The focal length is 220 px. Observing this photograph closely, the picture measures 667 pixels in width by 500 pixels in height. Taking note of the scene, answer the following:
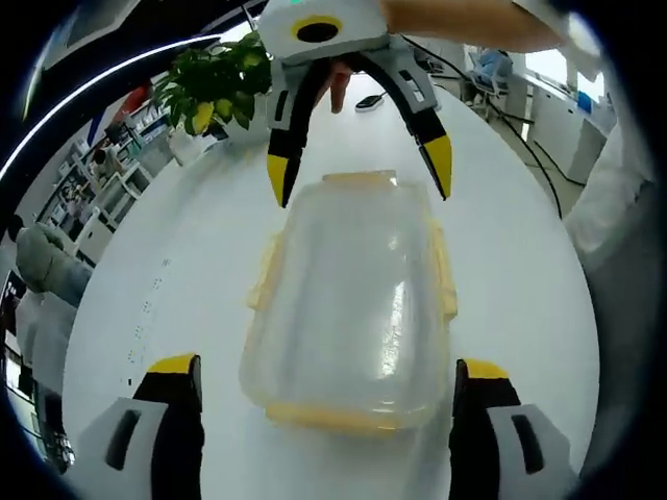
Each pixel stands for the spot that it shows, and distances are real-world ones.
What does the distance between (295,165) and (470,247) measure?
0.182 metres

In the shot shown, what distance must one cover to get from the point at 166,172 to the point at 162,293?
719 mm

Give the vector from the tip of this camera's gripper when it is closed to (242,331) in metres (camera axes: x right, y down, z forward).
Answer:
(-0.085, 0.023, 0.073)

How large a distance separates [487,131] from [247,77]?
0.508 meters

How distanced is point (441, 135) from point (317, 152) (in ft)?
0.962

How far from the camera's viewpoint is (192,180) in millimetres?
477

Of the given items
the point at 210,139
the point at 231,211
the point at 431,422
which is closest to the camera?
the point at 431,422

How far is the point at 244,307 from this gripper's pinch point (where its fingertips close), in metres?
0.125

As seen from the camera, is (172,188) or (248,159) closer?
(248,159)

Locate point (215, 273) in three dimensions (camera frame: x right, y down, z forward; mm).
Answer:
(-146, 20, 252)

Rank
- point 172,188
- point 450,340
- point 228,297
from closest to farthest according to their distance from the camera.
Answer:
point 450,340, point 228,297, point 172,188

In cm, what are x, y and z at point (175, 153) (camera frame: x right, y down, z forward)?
(-51.2, -34.2, 53.3)

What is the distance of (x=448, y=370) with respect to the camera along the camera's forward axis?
5.36 inches

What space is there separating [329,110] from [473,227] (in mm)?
514

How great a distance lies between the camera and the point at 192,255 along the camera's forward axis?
11.28 inches

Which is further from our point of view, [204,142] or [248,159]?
[204,142]

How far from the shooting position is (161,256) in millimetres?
315

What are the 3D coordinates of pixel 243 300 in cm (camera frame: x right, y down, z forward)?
(-9.3, 4.6, 21.9)

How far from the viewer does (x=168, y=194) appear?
492 mm

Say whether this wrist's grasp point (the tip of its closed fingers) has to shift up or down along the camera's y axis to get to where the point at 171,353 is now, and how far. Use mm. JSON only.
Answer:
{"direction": "down", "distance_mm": 67}

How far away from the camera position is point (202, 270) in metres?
0.263

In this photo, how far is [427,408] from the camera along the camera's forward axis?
122 mm

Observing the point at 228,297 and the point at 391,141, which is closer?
the point at 228,297

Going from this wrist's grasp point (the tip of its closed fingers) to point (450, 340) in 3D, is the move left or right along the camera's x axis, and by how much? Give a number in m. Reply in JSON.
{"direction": "right", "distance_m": 0.099}

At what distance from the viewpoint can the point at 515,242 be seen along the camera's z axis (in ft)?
0.582

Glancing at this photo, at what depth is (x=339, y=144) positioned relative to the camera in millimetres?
368

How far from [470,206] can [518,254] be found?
8.2 cm
